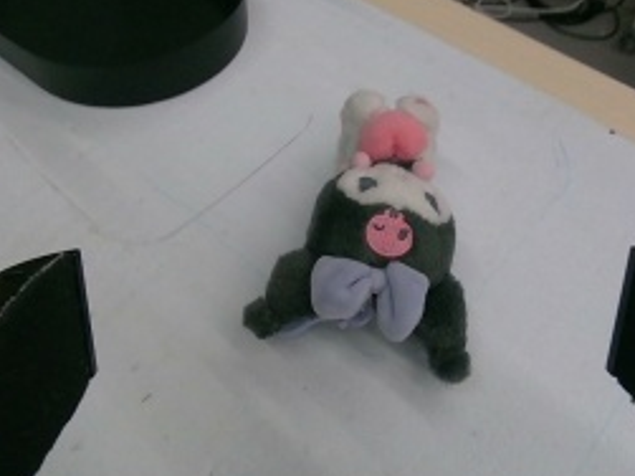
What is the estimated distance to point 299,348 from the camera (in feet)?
0.79

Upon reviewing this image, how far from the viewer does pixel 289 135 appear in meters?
0.31

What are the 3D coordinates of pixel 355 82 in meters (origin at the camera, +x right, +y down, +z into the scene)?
(0.023, -0.095, 0.338)

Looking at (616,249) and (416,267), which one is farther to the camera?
(616,249)

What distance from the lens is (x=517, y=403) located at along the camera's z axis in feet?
0.76

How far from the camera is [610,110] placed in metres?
0.35

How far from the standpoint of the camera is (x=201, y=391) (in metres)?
0.23

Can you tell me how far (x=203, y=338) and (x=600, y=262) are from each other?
7.56 inches

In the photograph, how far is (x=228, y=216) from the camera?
279 mm

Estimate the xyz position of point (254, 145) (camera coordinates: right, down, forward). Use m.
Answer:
(-0.036, -0.051, 0.307)

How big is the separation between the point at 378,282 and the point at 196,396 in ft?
0.30

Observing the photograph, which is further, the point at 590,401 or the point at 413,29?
the point at 413,29

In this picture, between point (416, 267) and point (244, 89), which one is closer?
point (416, 267)

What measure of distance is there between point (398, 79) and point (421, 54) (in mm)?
29

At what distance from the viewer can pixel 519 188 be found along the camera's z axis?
295mm

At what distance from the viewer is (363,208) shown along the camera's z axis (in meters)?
0.22

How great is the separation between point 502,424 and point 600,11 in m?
1.54

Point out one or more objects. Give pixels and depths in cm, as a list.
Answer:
- lilac bow (398, 305): 20.9 cm
